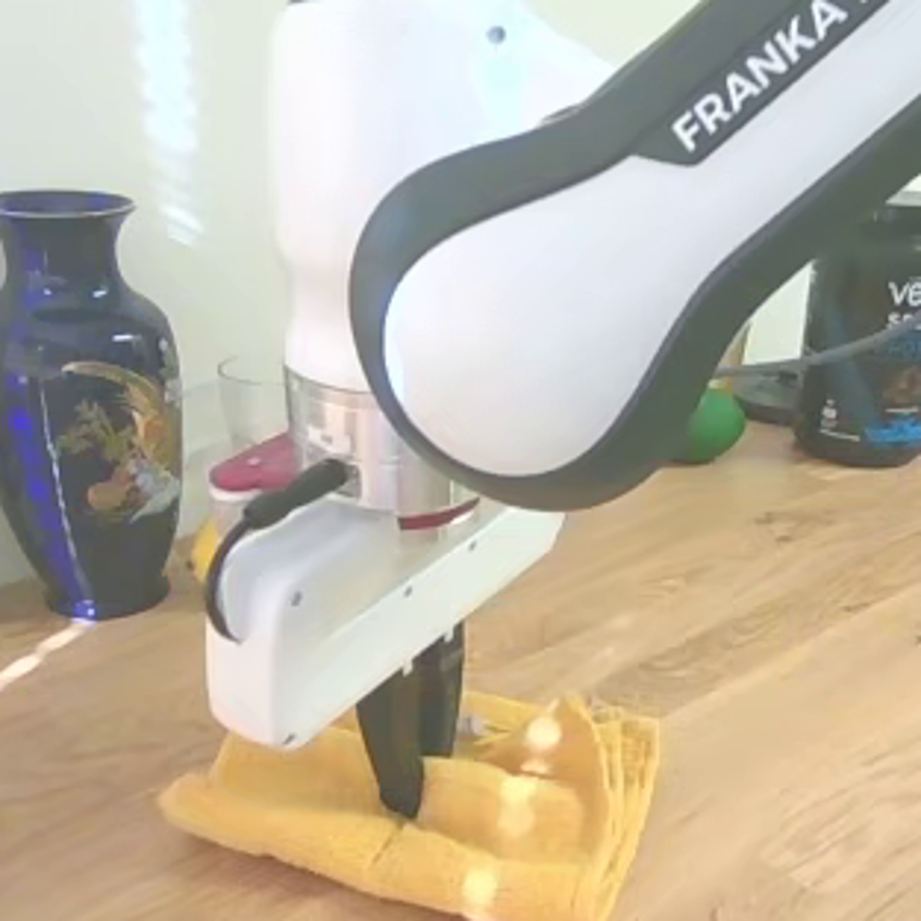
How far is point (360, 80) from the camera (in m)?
0.359
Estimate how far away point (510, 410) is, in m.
0.293
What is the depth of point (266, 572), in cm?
39.9
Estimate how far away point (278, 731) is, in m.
0.415
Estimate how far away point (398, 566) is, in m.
0.455
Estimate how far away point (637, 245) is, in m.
0.276
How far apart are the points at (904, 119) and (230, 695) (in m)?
0.297
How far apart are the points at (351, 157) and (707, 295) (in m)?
0.152
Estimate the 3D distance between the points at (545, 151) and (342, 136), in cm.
11.7
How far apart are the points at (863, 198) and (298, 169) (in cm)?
20.0
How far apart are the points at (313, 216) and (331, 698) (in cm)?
17.5
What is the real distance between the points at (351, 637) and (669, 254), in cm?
21.9
